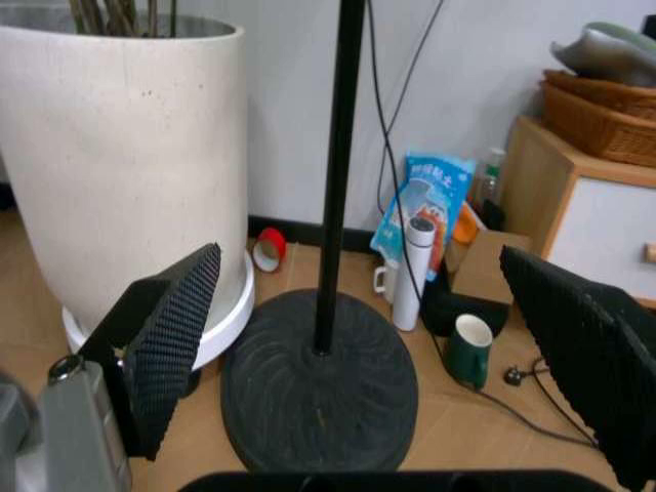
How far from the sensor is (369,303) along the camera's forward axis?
93.5 cm

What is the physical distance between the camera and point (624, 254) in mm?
714

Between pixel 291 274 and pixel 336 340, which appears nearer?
pixel 336 340

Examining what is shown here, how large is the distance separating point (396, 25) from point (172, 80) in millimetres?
626

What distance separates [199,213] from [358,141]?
565mm

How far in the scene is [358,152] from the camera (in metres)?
1.000

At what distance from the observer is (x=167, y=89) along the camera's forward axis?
0.460 meters

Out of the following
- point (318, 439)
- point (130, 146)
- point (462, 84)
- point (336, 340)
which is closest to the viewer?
point (130, 146)

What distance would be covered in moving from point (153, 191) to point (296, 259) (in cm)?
58.3

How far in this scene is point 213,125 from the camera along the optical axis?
0.529 meters

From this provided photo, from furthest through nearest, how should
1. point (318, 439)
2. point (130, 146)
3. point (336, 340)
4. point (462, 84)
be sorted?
point (462, 84)
point (336, 340)
point (318, 439)
point (130, 146)

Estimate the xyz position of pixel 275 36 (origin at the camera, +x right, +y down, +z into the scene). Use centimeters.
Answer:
(-13.7, -43.1, 89.7)

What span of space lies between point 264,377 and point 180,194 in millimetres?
324

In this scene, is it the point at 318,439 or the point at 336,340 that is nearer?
the point at 318,439

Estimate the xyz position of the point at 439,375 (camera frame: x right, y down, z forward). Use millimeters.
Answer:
(269, 227, 786)

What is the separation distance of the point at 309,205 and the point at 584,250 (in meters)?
0.725

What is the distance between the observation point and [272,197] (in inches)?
42.40

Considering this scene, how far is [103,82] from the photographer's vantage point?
1.388 feet

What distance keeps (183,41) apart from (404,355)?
0.630 metres

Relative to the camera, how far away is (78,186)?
46.8 cm

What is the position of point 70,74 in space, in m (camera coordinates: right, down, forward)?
(-0.321, -0.164, 0.413)

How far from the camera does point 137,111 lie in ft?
1.476
